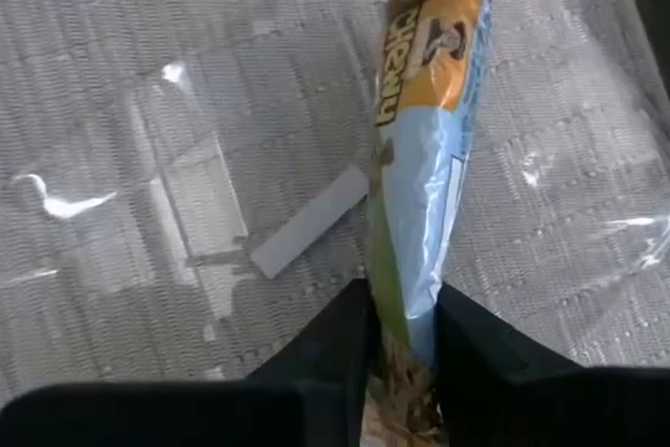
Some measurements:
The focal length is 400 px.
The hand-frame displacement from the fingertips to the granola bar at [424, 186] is 0 centimetres to the right, 3 centimetres up and 2 centimetres back.
